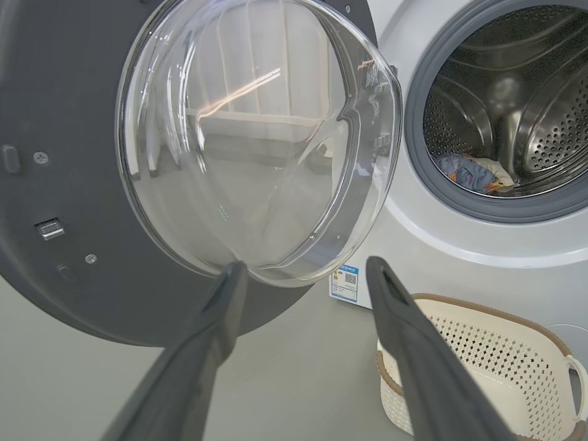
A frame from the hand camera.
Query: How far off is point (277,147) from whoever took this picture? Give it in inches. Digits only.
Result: 10.9
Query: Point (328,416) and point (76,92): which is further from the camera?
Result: point (328,416)
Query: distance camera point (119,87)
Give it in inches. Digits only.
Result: 7.3
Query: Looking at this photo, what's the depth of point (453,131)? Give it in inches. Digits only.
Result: 27.8
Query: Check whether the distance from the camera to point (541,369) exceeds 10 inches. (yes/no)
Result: yes
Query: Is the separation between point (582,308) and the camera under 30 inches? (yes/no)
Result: yes
